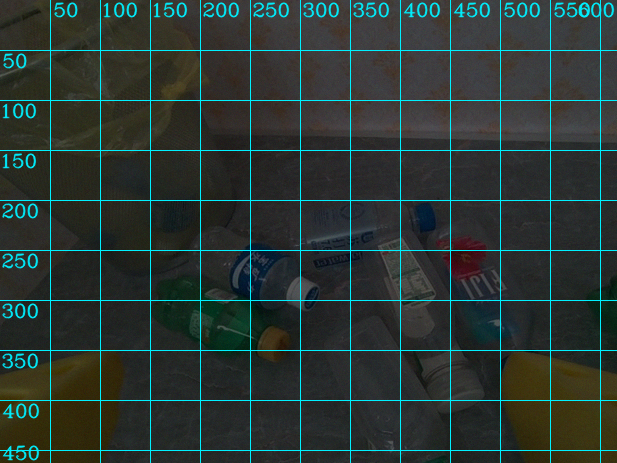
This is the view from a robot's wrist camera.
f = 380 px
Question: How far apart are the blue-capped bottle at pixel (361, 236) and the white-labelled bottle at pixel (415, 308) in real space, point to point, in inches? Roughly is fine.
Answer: 4

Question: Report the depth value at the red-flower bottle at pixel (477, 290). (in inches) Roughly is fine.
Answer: 13

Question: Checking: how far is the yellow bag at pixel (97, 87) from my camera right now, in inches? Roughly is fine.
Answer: 12

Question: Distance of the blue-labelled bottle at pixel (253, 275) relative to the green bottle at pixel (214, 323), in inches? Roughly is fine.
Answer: 2

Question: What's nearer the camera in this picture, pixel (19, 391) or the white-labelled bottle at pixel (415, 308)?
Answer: pixel (19, 391)

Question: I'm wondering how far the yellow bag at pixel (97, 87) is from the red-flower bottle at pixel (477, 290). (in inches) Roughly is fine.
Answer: 14

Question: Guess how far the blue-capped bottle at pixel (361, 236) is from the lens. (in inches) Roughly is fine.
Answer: 16

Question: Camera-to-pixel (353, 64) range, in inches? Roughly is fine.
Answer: 22

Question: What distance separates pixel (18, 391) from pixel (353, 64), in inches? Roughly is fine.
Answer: 23

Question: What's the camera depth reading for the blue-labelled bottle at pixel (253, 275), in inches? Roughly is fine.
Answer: 15

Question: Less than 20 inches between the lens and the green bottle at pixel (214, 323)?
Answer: Yes.

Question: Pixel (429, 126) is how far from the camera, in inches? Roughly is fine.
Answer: 23

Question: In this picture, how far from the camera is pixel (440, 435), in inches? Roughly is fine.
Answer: 10

